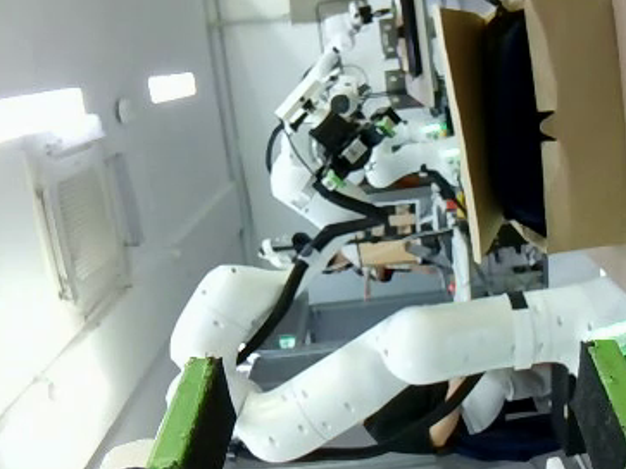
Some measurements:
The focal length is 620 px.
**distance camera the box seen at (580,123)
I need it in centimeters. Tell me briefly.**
The box seen at (580,123) has a depth from the camera of 52.0 centimeters.

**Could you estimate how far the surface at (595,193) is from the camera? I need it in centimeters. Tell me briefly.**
Along the camera's viewing axis, the surface at (595,193) is 53.4 centimeters out.

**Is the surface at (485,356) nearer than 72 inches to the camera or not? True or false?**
True.

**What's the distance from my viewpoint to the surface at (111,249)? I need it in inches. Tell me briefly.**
In this image, the depth of the surface at (111,249) is roughly 128.2 inches.

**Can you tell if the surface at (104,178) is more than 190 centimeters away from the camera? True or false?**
True.

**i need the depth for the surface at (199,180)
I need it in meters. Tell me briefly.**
The camera is separated from the surface at (199,180) by 4.834 meters.

